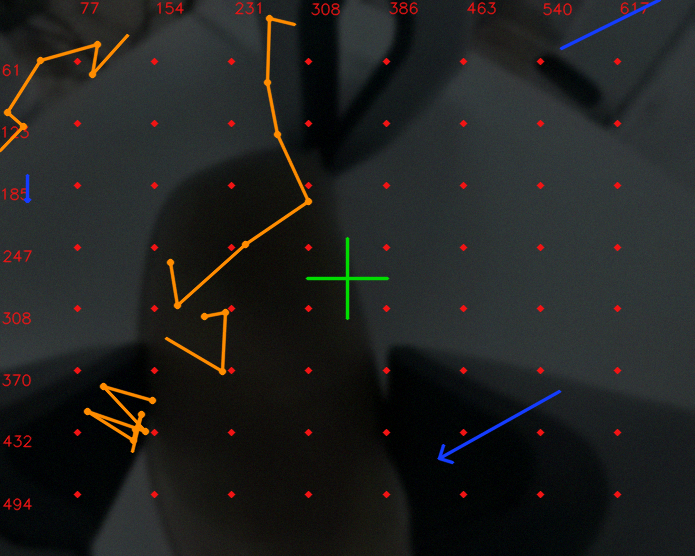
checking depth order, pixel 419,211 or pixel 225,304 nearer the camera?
pixel 225,304
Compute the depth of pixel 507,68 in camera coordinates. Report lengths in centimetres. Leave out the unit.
126.4
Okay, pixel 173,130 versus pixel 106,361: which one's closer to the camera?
pixel 106,361
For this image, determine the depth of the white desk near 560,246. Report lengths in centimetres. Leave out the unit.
18.4
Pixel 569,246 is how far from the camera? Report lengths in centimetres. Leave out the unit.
18.5
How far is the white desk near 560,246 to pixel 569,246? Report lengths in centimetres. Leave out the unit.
0.6
